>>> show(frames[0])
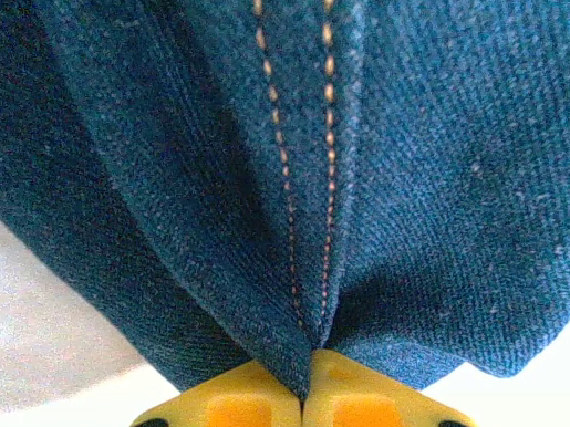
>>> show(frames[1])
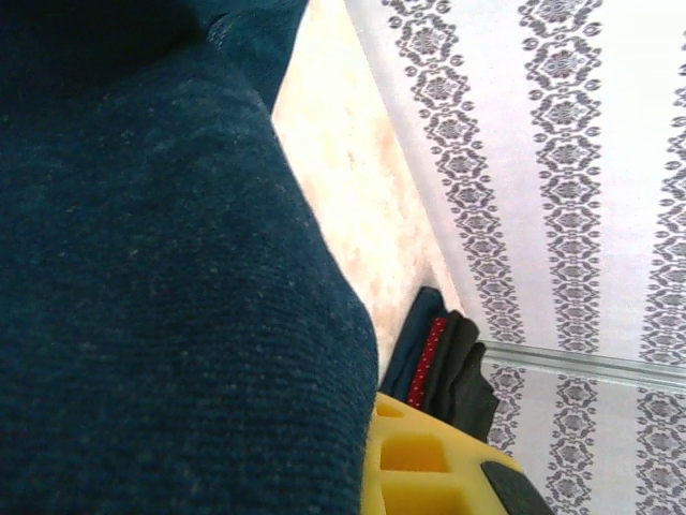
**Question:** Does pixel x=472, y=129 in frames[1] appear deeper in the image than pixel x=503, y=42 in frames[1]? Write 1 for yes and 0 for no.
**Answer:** 1

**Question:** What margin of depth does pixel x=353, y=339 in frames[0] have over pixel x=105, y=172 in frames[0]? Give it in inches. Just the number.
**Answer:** 1.0

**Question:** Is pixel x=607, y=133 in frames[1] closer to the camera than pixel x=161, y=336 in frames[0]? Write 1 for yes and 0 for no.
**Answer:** 0

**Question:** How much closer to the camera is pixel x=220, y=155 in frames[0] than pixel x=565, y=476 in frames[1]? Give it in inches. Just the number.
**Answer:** 26.6

